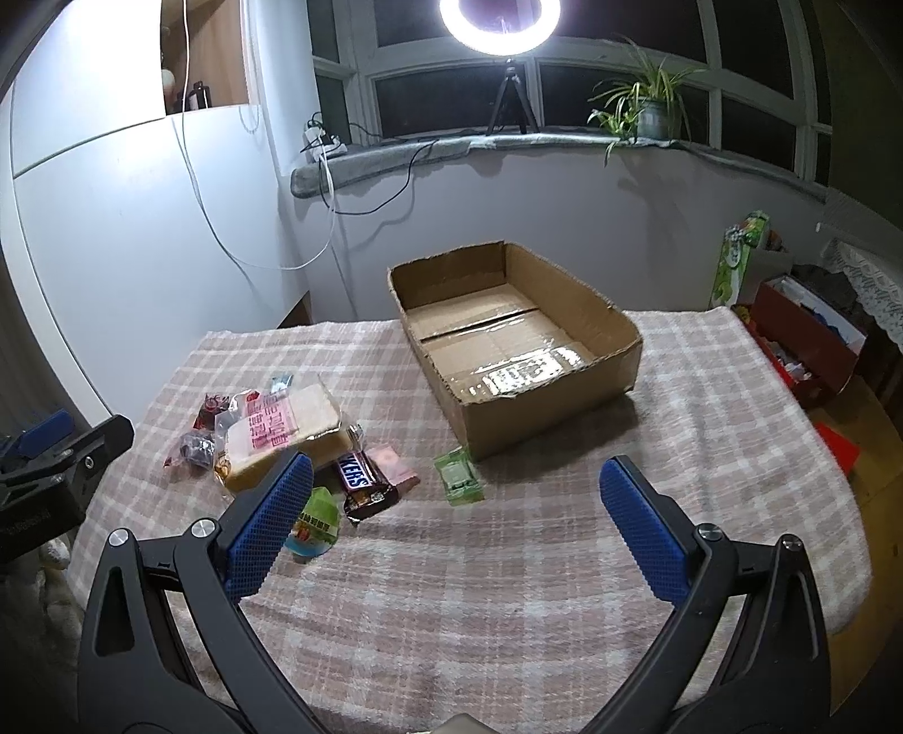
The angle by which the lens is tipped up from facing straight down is 51 degrees.
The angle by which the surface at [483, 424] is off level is 87 degrees.
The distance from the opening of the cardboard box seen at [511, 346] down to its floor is 6.1 cm.
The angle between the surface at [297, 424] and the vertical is 85 degrees.
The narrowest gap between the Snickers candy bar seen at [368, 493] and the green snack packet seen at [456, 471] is 3.4 cm.
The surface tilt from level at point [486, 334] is 5 degrees.
